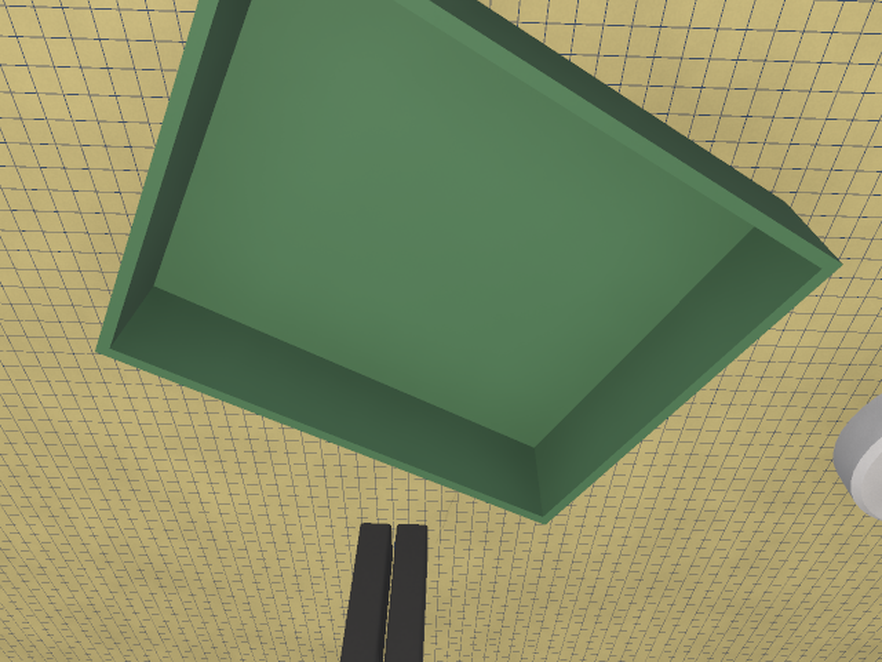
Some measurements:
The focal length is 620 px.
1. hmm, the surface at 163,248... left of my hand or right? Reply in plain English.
Pretty sure it's left.
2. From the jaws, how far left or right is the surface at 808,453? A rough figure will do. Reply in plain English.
18 cm to the right or so.
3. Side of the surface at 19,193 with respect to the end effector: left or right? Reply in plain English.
My answer: left.
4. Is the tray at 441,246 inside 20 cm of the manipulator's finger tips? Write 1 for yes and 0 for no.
1
